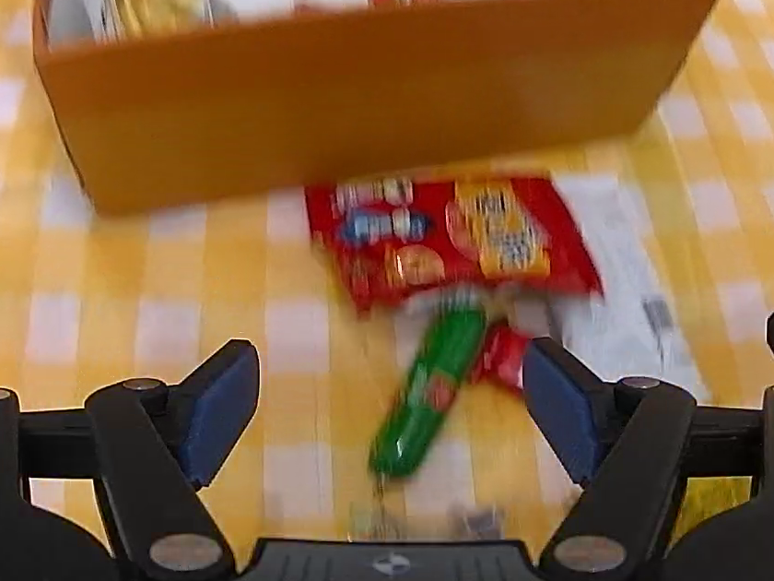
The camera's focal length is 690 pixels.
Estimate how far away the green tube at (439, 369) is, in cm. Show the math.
Real span ≈ 7.8 cm
Edges: (388, 477), (470, 306)
Span in the image = √((470 − 388)² + (477 − 306)²) = 190 px
Distance from the camera = focal length × real span / span in the image = 690 × 7.8 / 190 = 28.3 cm
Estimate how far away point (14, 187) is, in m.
0.309
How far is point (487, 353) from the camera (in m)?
0.286
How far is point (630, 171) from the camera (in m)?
0.361
